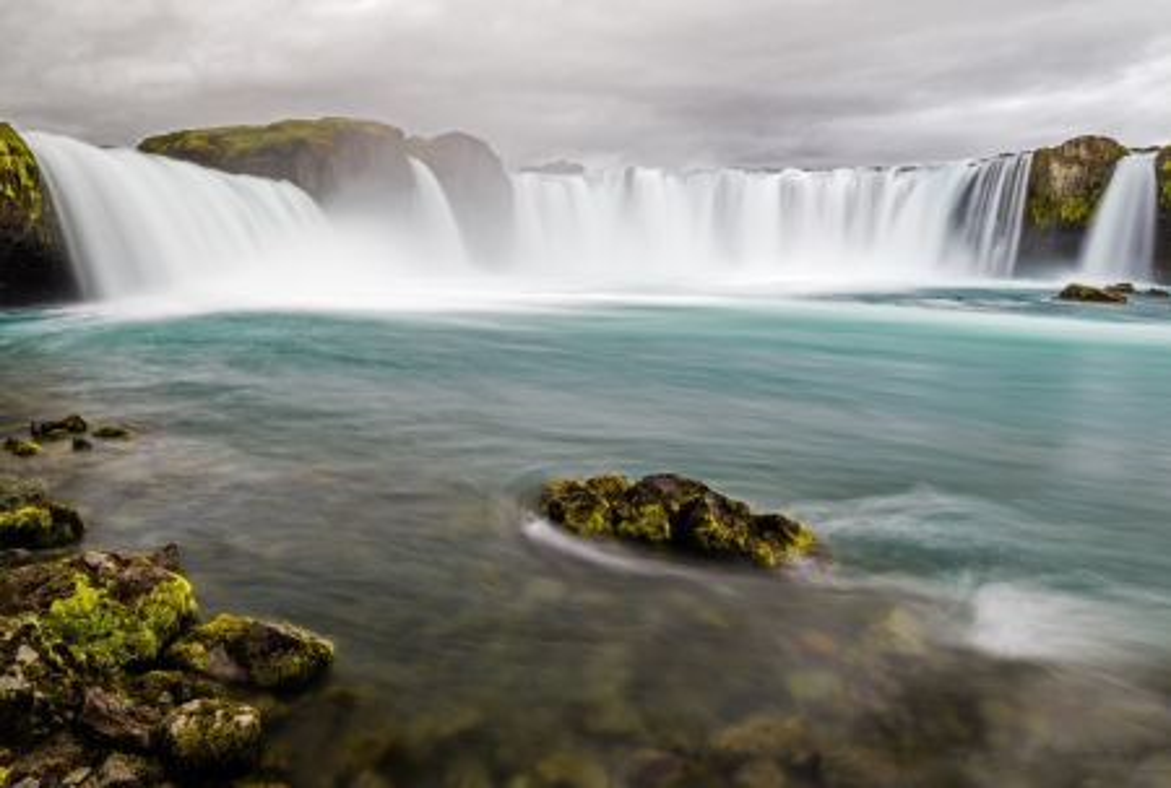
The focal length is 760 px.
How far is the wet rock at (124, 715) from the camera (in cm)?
341.4
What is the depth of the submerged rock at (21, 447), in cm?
812.5
